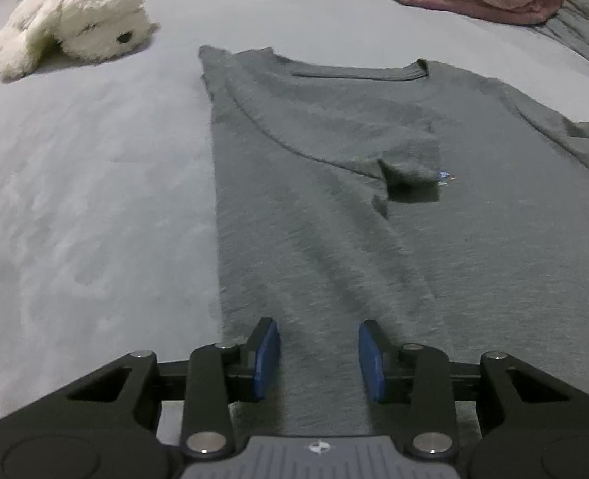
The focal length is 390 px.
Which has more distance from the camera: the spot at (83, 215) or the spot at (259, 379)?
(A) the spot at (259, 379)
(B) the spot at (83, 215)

B

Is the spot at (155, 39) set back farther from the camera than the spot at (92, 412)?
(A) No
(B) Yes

B

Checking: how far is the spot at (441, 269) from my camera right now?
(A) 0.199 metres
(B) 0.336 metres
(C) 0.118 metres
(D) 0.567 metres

A

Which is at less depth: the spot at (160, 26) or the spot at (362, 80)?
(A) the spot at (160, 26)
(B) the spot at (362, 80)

B

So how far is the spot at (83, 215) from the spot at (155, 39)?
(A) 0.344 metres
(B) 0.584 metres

A

